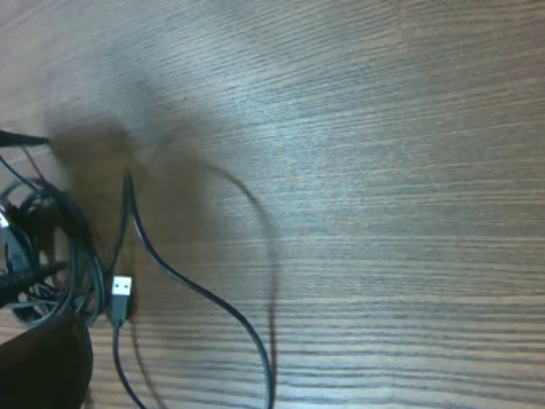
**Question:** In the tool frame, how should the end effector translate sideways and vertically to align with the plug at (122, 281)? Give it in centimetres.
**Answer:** Go 15.4 centimetres to the left and 15.8 centimetres down.

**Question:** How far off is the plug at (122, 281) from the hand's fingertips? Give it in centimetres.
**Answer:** Around 30.8 centimetres, I'd say.

